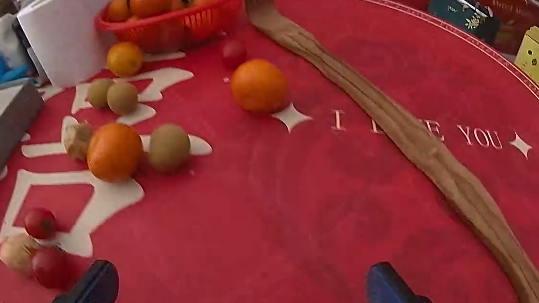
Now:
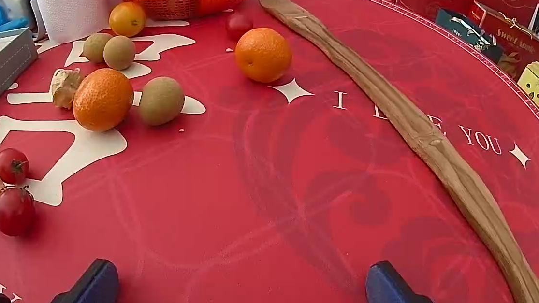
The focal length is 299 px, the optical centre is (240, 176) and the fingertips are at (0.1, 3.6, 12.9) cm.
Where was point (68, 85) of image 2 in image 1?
[79, 139]
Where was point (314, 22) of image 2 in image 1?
[306, 37]
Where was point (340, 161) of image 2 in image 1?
[342, 184]
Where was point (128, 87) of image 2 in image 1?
[136, 139]
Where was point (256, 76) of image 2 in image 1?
[255, 110]
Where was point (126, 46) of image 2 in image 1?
[128, 91]
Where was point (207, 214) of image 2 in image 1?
[223, 252]
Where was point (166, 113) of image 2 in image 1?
[175, 159]
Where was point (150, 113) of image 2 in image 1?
[161, 162]
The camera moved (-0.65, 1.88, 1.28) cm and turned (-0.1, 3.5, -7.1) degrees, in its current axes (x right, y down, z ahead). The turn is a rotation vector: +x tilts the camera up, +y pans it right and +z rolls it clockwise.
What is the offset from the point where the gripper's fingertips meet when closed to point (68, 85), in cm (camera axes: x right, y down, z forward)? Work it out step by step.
In image 1: (79, 139)
Lens distortion: too large to triangulate
Depth ≈ 16.3 cm
Right of the camera ≈ -11.1 cm
Down from the camera ≈ -5.9 cm
From the fingertips = (right, down, depth) - fingertips = (-11.1, -5.9, 16.3) - (0.1, 3.6, 12.9) = (-11.2, -9.5, 3.4) cm
Between the fingers? no
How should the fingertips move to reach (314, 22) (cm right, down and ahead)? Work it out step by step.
In image 1: (306, 37)
Lens distortion: too large to triangulate
Depth ≈ 23.5 cm
Right of the camera ≈ 6.6 cm
Down from the camera ≈ -13.8 cm
From the fingertips = (right, down, depth) - fingertips = (6.6, -13.8, 23.5) - (0.1, 3.6, 12.9) = (6.5, -17.4, 10.6) cm
Between the fingers? no
